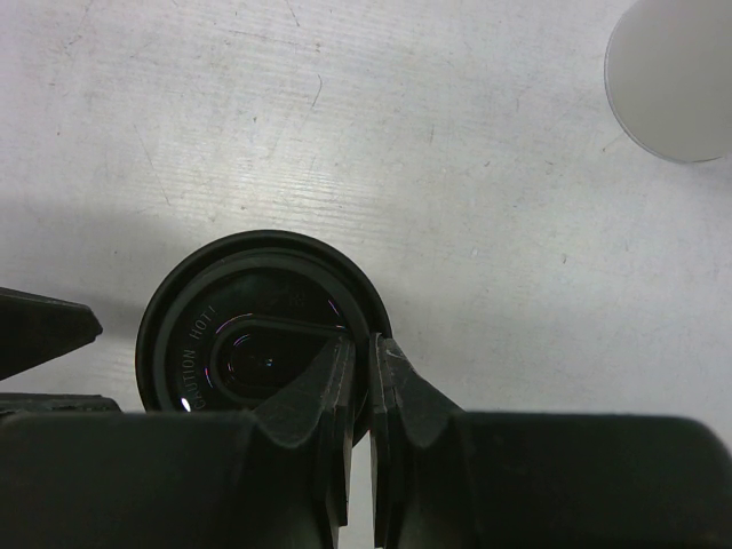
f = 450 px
* **the point at <241, 355> distance from viewpoint (millimetres):** 145
* **distance between the point at <519, 445> and the point at <212, 437> (millimetres):** 22
* **the point at <519, 445> distance from lens (millimetres):** 32
* **the point at <260, 66> distance to camera (millimetres):** 248
* **the point at <287, 52> observed depth (millimetres):** 249
* **the point at <536, 300> depth value (millimetres):** 259
* **the point at <212, 437> z distance from camera (millimetres):** 32
* **depth reading for the point at <53, 531> (millimetres):** 28
